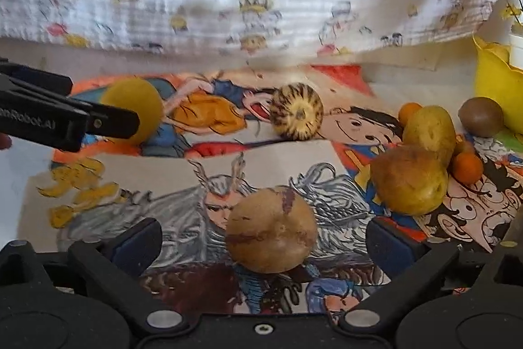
The striped round fruit @ (299, 111) stays put; if you carried the brown kiwi there, would you move it right or left across the image?
left
In terms of width, is the striped round fruit @ (299, 111) larger than 10 centimeters? Answer yes or no.
no
